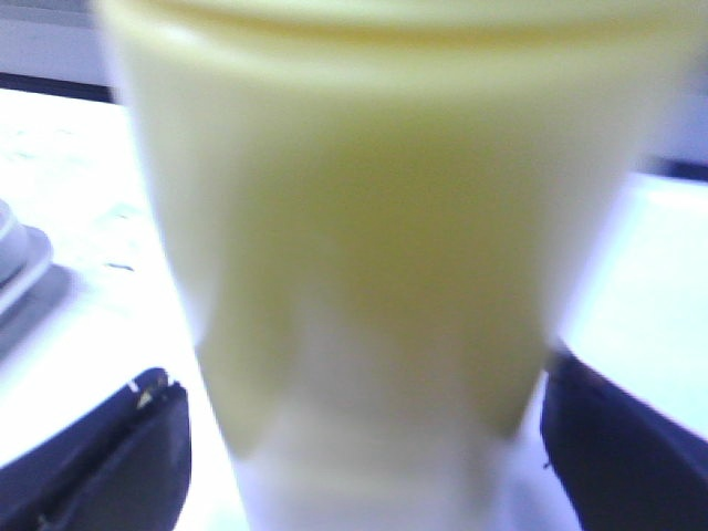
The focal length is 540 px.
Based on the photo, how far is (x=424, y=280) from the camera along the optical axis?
12.9cm

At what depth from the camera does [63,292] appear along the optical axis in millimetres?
221

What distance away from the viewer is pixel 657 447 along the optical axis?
0.256 ft

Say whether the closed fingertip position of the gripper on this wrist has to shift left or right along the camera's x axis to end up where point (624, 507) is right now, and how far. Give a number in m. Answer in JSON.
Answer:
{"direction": "right", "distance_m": 0.039}

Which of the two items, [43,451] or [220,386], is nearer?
[43,451]

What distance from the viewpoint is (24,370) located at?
7.58 inches

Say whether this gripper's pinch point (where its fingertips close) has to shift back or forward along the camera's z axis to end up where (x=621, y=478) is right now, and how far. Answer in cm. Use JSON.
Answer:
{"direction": "back", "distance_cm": 3.1}

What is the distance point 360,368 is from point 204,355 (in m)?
0.058

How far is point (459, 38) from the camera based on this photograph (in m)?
0.180

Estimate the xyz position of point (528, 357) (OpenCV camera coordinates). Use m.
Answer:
(0.053, 0.032, 0.165)

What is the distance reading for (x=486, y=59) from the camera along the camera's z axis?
177 mm

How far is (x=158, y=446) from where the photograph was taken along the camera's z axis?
102mm

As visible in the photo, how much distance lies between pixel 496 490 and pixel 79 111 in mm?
320

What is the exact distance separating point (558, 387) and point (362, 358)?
4.3 cm

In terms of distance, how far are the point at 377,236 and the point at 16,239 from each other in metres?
0.146

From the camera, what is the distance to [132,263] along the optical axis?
23.5cm

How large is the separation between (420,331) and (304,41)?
0.337ft

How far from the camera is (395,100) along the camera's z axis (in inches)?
5.89

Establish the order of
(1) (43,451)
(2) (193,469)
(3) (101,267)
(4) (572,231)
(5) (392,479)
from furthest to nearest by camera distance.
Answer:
1. (3) (101,267)
2. (4) (572,231)
3. (2) (193,469)
4. (5) (392,479)
5. (1) (43,451)

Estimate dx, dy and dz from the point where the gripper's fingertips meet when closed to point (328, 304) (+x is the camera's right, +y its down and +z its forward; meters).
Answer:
(-0.008, -0.020, 0.008)

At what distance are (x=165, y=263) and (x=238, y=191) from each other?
11.2 cm

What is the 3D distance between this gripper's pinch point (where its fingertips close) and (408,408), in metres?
0.023

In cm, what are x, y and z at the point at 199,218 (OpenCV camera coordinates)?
(-4.9, -1.1, 17.8)

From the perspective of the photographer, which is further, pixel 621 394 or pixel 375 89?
pixel 375 89

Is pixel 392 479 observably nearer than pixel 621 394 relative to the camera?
No

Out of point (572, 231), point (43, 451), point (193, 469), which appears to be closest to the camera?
point (43, 451)

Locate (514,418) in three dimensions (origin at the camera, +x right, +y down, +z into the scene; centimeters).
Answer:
(4.9, 5.0, 16.5)
